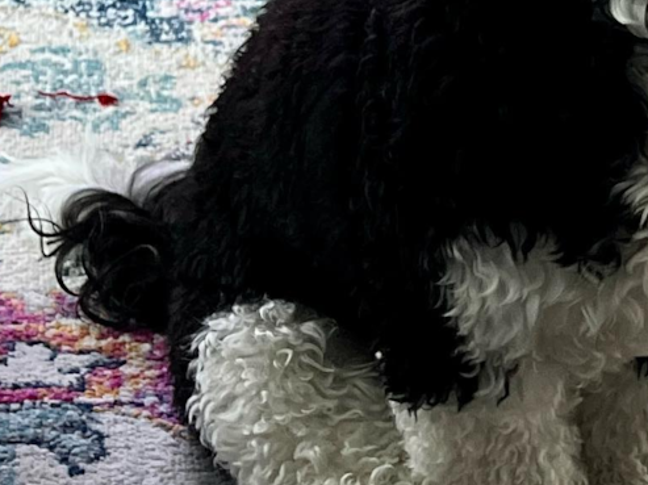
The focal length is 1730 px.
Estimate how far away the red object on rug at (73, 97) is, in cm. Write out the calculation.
Edges: (38, 90), (118, 103)
Actual span: about 8.6 cm
Span in pixels = sqrt((118 - 38)^2 + (103 - 90)^2) = 81 px
Depth = focal length * actual span / span in pixels = 1730 * 8.6 / 81 = 183.7 cm
